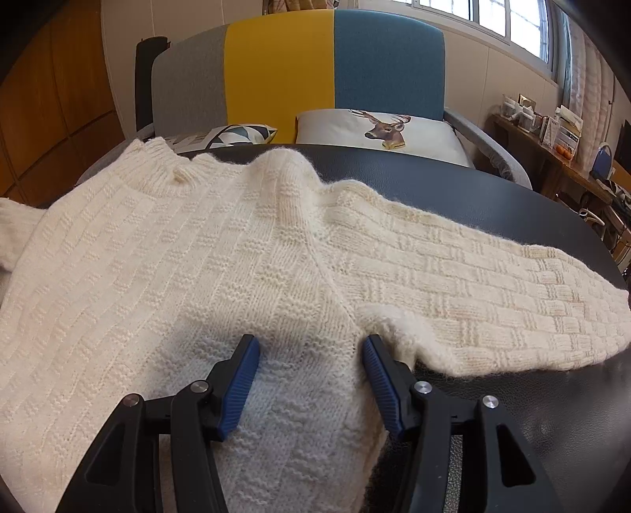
Checking: how far is the point at (x=193, y=257) from my camera right now? (in m)
Answer: Around 0.156 m
Checking: how far is the point at (x=351, y=479) from my camera right now? (in m)
Answer: Around 0.075 m
Checking: how far is the point at (x=208, y=124) from my camera right now? (in m)
Answer: Around 0.699 m
Checking: how far is the point at (x=251, y=295) from my camera right now? (in m)
Answer: Around 0.134 m
Checking: how far is the point at (x=153, y=431) from my camera right now? (in m)
Answer: Around 0.058 m
Checking: how far is the point at (x=463, y=223) from my camera right now? (in m)
Answer: Around 0.195 m
The point at (x=308, y=296) is how far from the camera? (in m)
Answer: Around 0.131 m
Find the distance between the point at (x=308, y=296) and the point at (x=351, y=479). (in m)
Answer: Around 0.097 m
